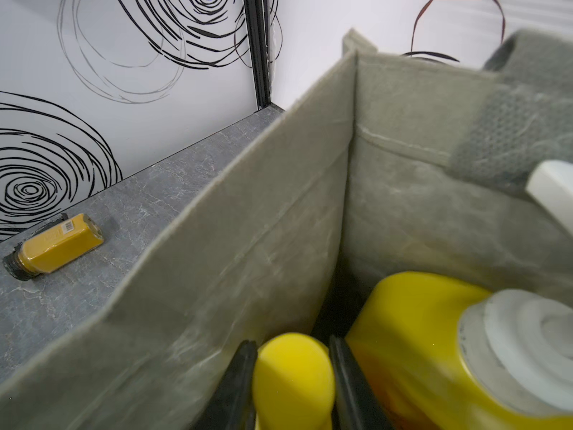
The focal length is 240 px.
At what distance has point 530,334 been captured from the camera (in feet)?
0.247

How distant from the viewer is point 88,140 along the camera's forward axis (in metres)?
0.478

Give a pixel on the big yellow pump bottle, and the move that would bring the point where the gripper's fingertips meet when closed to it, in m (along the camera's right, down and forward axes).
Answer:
[419, 354], offset (0.057, 0.007, 0.010)

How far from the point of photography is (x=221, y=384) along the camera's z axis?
0.233 ft

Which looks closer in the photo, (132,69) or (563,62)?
(563,62)

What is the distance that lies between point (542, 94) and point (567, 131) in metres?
0.012

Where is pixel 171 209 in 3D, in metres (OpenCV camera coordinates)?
(-0.210, -0.010, 0.443)

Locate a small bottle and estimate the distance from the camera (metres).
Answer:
(293, 375), 0.073 metres

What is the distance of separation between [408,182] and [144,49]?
21.83 inches

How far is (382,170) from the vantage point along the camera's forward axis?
0.111 metres

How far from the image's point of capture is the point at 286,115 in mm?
77

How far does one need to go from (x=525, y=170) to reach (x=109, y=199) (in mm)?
566

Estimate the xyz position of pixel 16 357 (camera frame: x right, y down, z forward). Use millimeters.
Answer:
(-338, 166, 309)

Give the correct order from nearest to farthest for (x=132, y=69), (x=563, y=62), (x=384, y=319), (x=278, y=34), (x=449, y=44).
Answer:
(x=563, y=62) < (x=384, y=319) < (x=449, y=44) < (x=132, y=69) < (x=278, y=34)

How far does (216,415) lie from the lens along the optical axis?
61mm

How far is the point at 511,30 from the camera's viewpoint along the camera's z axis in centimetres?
28.4

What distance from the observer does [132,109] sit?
50.0 centimetres

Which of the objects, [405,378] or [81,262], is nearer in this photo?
[405,378]

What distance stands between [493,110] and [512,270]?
6.7cm
